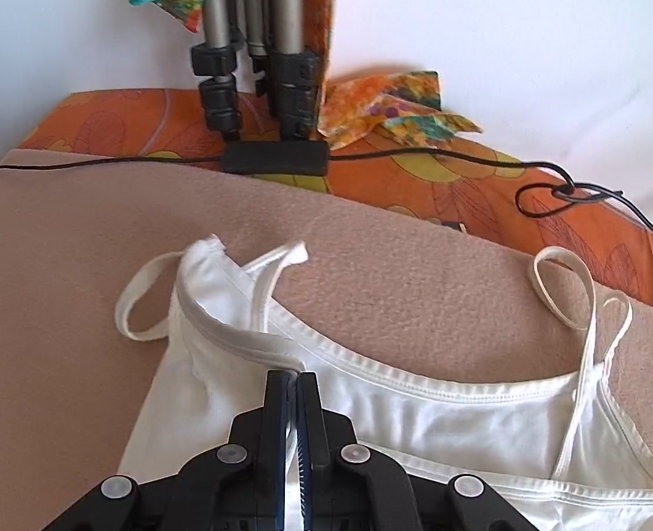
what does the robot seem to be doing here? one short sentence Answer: it's gripping the edge of a white strappy top, probably to fold or straighten it.
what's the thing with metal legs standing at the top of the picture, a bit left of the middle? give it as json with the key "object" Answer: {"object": "tripod"}
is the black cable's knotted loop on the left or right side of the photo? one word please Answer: right
Check if the orange floral cover @ (461, 174) is closer to camera than pixel (568, 468). Return a boolean. Answer: False
